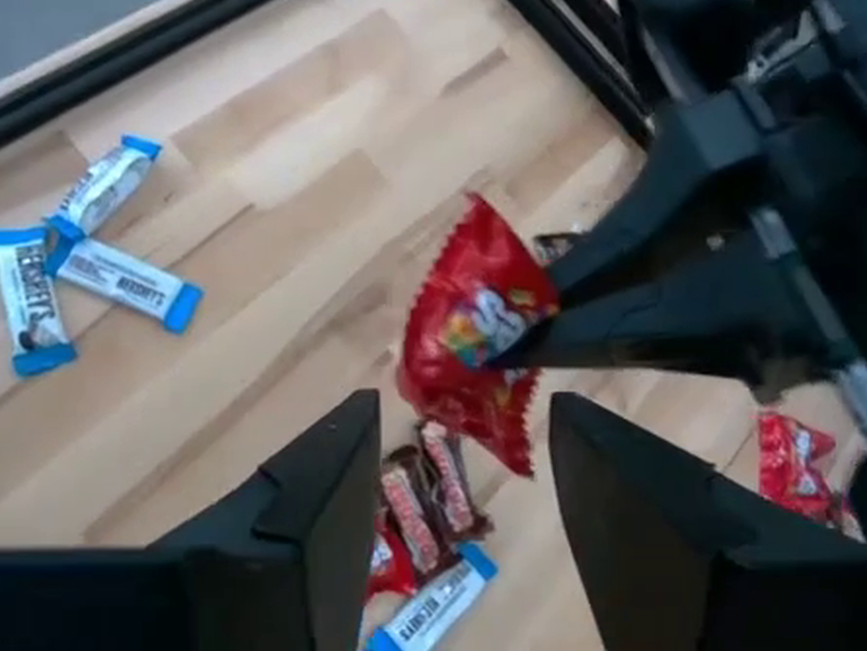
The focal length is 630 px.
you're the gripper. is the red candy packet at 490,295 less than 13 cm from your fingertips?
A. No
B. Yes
B

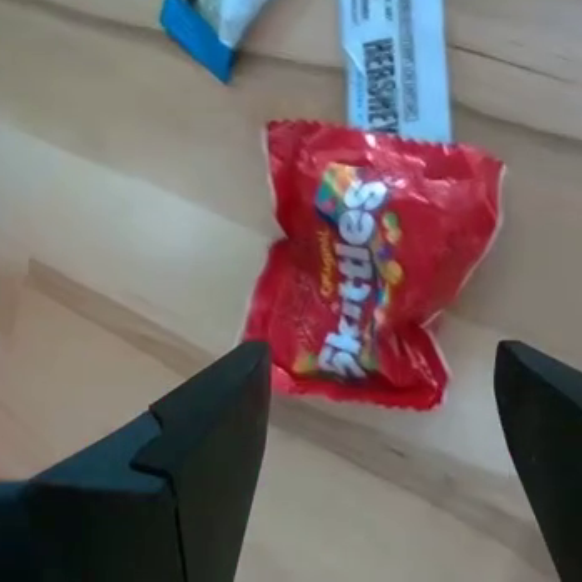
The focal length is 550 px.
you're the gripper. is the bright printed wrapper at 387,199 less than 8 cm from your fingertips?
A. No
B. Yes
B

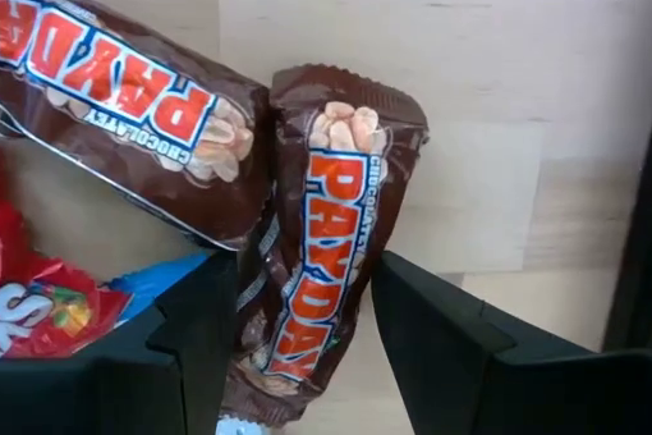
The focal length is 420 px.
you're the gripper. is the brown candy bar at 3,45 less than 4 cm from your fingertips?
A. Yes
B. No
B

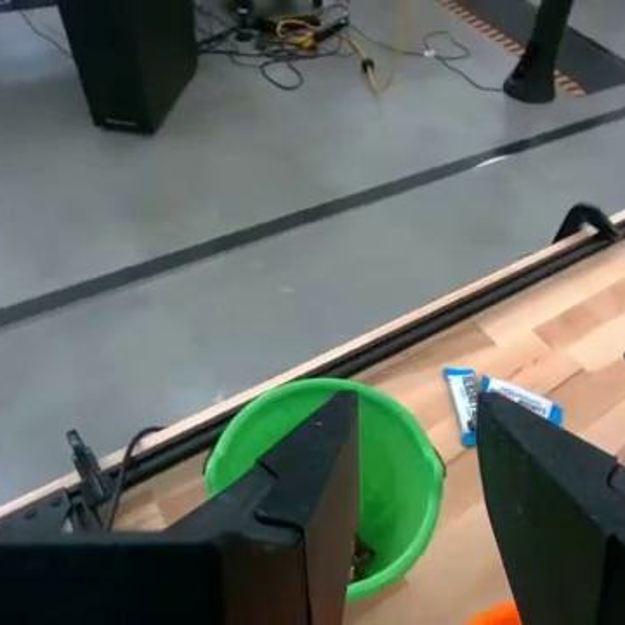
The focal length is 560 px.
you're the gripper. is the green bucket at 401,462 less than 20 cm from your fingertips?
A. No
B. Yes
A

